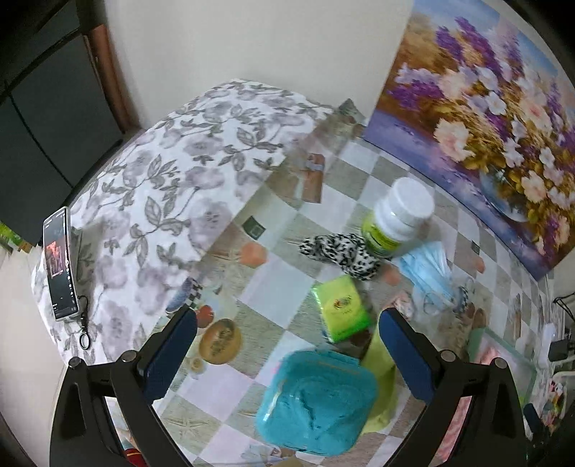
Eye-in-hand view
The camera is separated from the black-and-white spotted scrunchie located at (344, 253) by 21 centimetres.
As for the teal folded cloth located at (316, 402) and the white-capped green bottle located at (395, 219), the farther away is the white-capped green bottle.
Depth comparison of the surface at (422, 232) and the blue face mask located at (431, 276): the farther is the surface at (422, 232).
